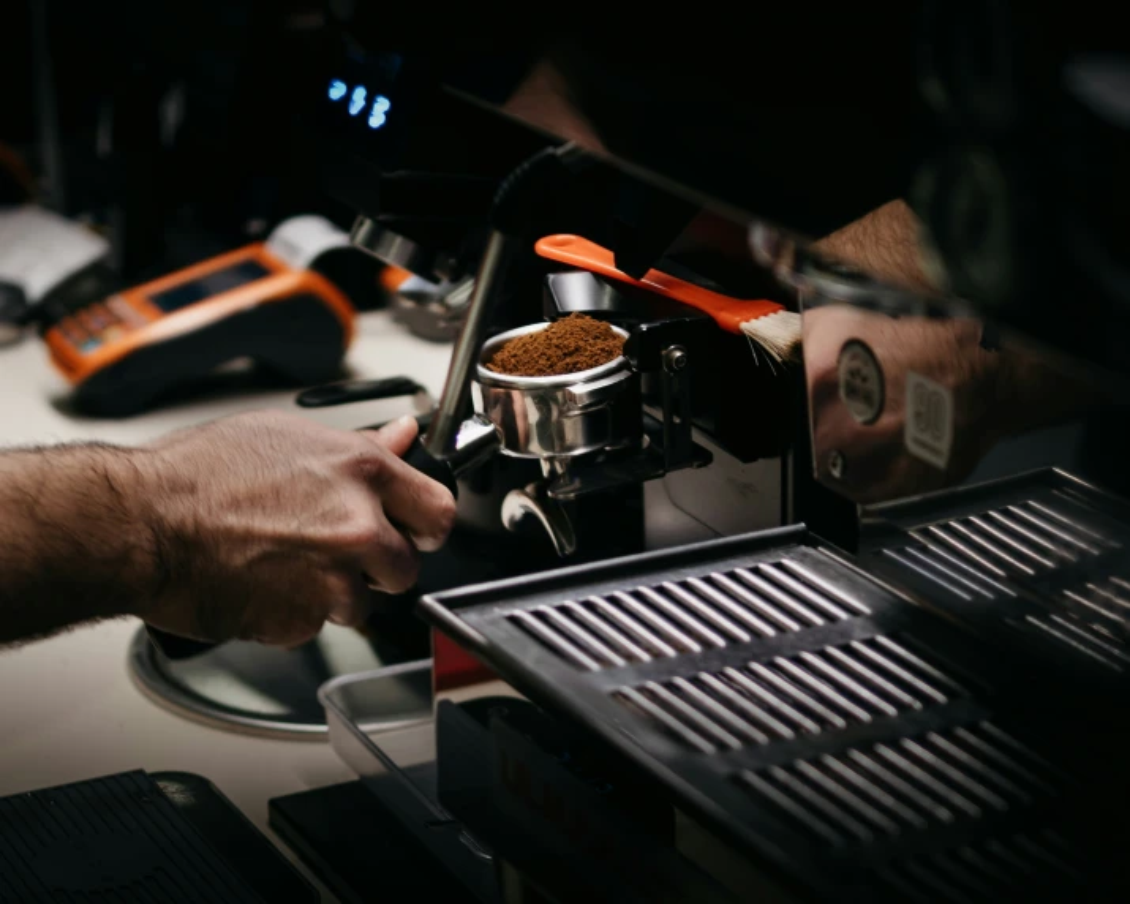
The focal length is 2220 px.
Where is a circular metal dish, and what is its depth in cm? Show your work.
Pixel: (253, 681)
Opposite edges: (139, 688), (380, 666)
Span in the image = √((380 − 139)² + (688 − 666)²) = 242 px
Actual span ≈ 11.0 cm
Distance = focal length × actual span / span in the image = 2220 × 11.0 / 242 = 100.9 cm
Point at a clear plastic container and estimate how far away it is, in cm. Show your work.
Pixel: (403, 760)
Opposite edges: (353, 675), (492, 903)
Span in the image = √((492 − 353)² + (903 − 675)²) = 267 px
Actual span ≈ 10.9 cm
Distance = focal length × actual span / span in the image = 2220 × 10.9 / 267 = 90.6 cm
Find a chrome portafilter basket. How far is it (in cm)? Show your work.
Pixel: (555, 425)
Opposite edges: (558, 553), (613, 326)
Span in the image = √((613 − 558)² + (553 − 326)²) = 234 px
Actual span ≈ 9.1 cm
Distance = focal length × actual span / span in the image = 2220 × 9.1 / 234 = 86.3 cm
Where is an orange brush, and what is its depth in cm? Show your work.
Pixel: (677, 290)
Opposite edges: (541, 239), (797, 340)
Span in the image = √((797 − 541)² + (340 − 239)²) = 275 px
Actual span ≈ 10.7 cm
Distance = focal length × actual span / span in the image = 2220 × 10.7 / 275 = 86.4 cm
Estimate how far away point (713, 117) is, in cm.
65.4
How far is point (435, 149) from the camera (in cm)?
100.7
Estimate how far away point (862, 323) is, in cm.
73.4
